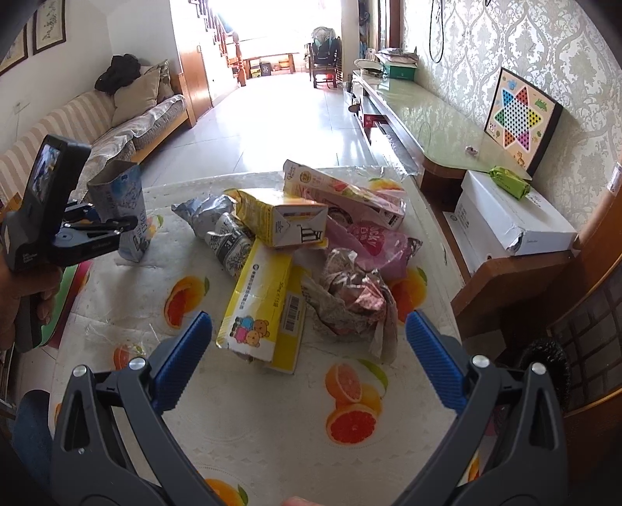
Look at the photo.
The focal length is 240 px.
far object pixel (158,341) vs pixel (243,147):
Pixel (243,147)
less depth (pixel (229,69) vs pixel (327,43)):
Pixel (327,43)
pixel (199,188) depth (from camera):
39 cm
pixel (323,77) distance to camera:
266 cm
